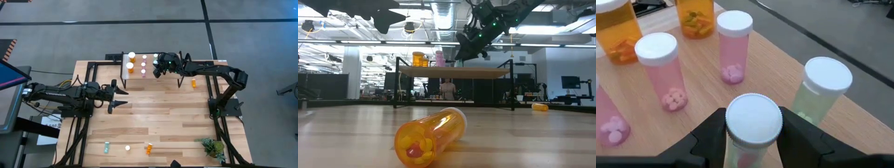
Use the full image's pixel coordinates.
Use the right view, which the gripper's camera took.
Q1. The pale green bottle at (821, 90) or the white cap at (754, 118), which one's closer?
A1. the white cap

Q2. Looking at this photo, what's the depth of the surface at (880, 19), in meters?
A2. 2.184 m

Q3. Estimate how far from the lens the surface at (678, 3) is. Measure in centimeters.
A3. 19.5 cm

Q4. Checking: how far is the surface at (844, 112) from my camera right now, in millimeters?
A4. 175 mm

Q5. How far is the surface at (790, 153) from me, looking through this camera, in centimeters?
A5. 8.4 cm

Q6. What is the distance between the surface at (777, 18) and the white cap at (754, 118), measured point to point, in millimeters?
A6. 2115 mm

